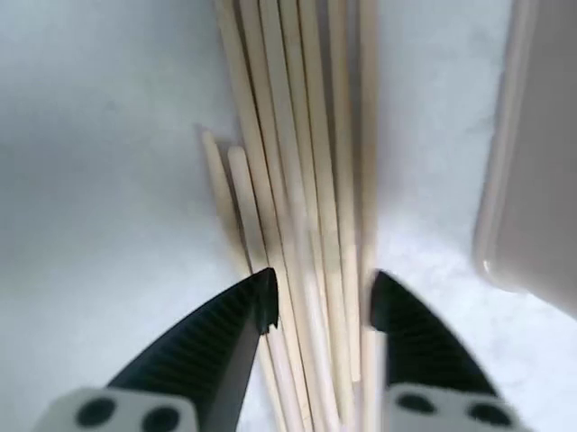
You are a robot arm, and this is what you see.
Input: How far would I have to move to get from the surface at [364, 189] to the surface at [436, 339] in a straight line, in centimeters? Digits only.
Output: 5.9
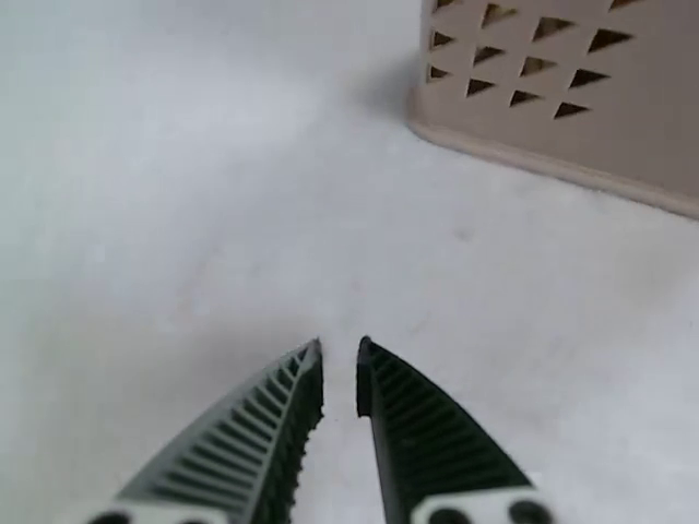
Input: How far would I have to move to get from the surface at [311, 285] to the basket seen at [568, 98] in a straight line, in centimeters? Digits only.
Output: 11.1
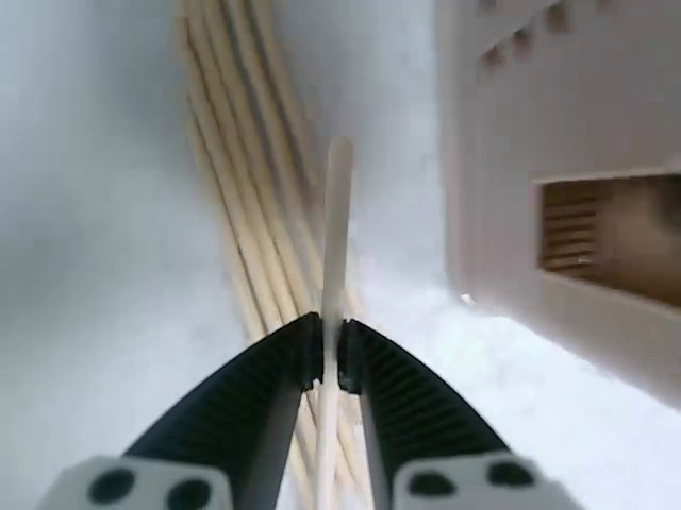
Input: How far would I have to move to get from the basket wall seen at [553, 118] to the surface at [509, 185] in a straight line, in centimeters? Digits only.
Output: 2.7
